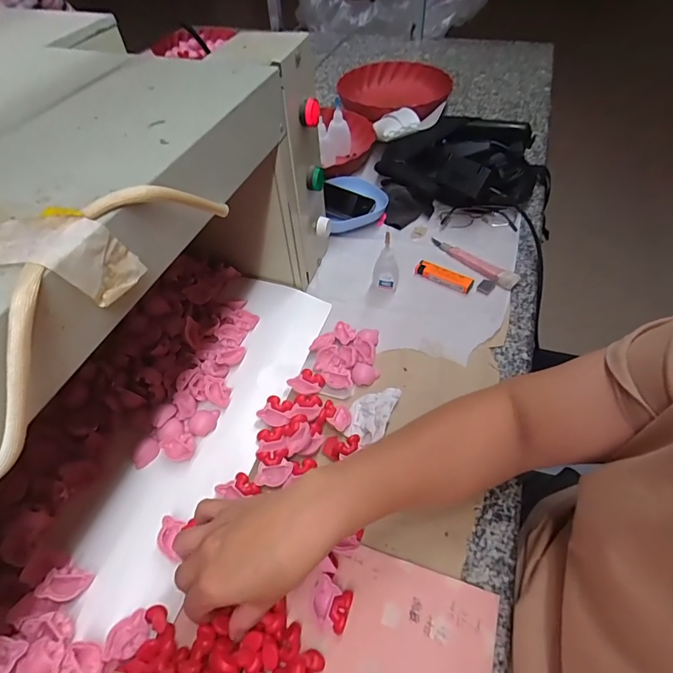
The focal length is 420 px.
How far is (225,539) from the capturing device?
0.30 m

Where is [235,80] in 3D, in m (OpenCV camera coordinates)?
(-0.089, -0.225, 0.371)

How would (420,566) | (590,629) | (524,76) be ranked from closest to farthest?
1. (590,629)
2. (420,566)
3. (524,76)

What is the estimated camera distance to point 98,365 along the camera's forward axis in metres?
0.48

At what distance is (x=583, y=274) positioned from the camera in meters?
1.80

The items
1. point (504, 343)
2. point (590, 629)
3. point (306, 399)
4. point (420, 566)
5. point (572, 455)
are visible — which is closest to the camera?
point (590, 629)

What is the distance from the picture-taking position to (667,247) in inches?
65.95

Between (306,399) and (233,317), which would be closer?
(306,399)

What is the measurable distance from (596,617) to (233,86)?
1.544ft

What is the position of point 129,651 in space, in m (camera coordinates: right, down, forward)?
(-0.159, 0.241, 0.323)

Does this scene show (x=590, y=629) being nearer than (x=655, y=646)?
No

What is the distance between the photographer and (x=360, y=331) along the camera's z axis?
0.53 m

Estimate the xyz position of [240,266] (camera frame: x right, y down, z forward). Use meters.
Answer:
(-0.129, -0.095, 0.569)

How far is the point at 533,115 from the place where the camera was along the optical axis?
869 millimetres

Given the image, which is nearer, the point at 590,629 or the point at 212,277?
the point at 590,629

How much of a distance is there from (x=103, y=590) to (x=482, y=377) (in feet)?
1.39

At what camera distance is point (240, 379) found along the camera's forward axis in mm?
486

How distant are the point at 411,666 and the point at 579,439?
0.22 metres

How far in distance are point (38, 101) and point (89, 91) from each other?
0.139 ft

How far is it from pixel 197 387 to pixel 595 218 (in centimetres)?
179.4

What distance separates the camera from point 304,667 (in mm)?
315

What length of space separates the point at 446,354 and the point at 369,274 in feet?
0.54

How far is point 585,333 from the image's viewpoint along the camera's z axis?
181.6 cm
